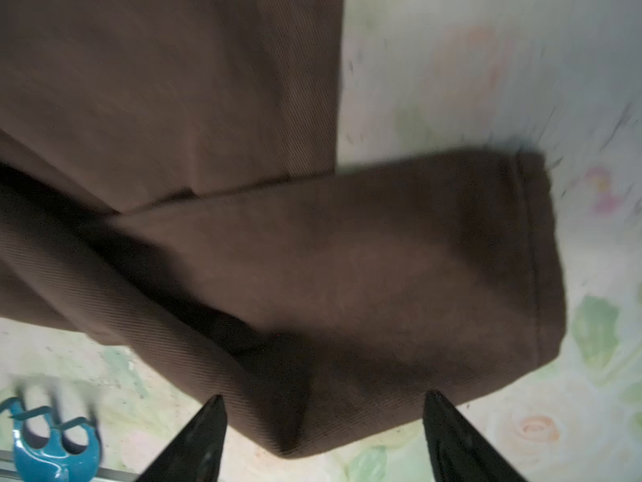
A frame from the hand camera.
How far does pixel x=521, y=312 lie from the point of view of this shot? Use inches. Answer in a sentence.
Looking through the camera, pixel x=521, y=312 is about 5.9 in away.
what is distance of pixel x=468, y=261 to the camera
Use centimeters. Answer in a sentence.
In camera coordinates, pixel x=468, y=261 has a depth of 15.2 cm.
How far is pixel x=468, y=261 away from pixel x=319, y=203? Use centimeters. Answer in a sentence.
Taking depth into account, pixel x=468, y=261 and pixel x=319, y=203 are 8.9 cm apart.
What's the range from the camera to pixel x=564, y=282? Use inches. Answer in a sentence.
From the viewpoint of this photo, pixel x=564, y=282 is 5.9 in away.
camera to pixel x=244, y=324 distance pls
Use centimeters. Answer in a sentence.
Measured from the camera, pixel x=244, y=324 is 16.0 cm away.
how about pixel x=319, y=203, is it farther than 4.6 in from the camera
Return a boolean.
True
